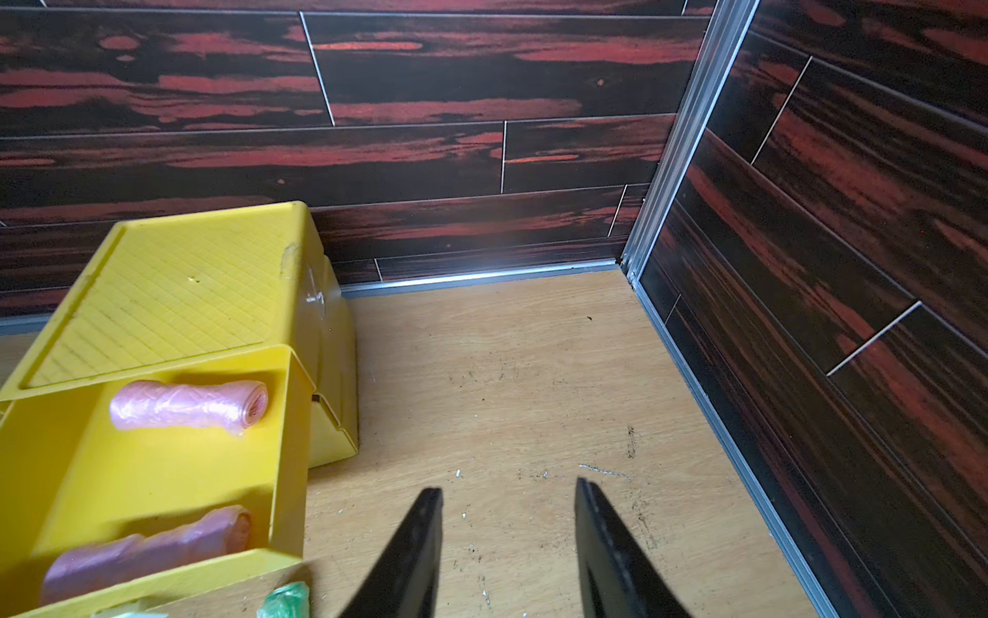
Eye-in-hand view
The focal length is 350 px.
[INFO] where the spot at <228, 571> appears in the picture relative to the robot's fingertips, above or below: below
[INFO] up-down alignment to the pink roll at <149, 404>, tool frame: 100 millimeters down
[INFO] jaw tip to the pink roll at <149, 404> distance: 335 millimeters
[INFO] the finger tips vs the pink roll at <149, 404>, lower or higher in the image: lower
